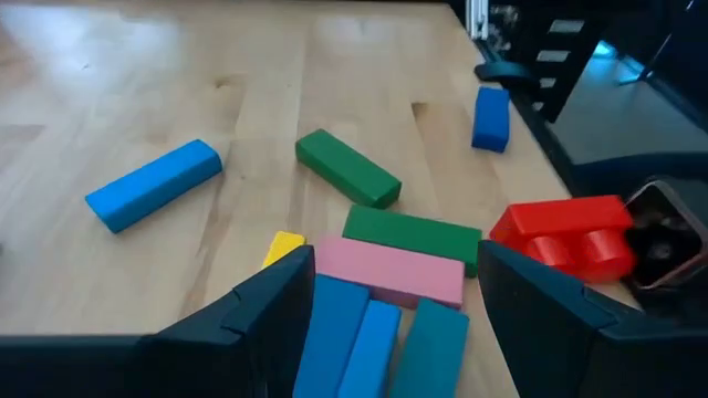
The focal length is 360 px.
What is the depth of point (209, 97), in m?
0.30
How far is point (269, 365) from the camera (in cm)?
7.0
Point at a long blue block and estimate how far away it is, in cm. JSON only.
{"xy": [490, 131], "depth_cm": 26.1}
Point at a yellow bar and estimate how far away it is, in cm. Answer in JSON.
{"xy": [285, 237], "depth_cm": 17.3}
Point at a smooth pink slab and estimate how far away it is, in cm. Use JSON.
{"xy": [404, 275], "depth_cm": 17.3}
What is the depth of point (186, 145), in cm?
23.3
